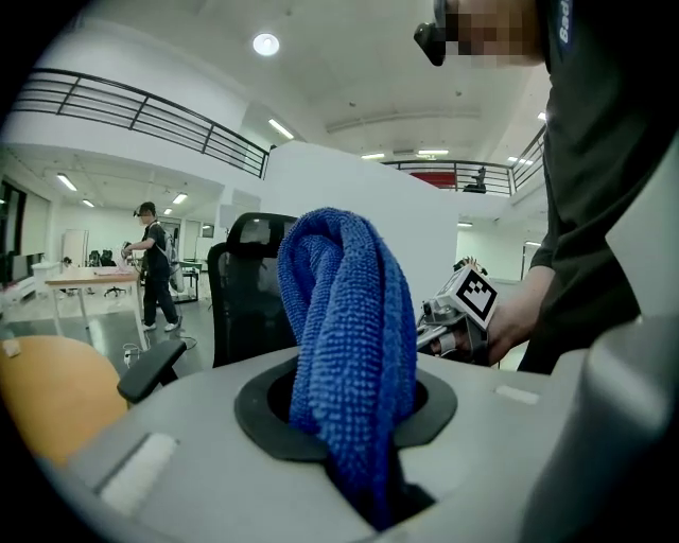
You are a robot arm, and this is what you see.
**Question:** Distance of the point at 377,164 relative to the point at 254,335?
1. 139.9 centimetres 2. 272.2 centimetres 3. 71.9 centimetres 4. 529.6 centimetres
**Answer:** 2

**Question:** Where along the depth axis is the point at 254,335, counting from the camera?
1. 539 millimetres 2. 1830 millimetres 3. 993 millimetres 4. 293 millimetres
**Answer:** 1

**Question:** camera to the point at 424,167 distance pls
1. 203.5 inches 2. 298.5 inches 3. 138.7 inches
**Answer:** 3

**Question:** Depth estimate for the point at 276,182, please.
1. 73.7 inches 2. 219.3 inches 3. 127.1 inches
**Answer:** 3

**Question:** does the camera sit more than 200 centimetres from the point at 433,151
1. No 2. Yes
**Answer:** 2

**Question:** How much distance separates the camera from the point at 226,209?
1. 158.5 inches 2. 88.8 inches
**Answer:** 2

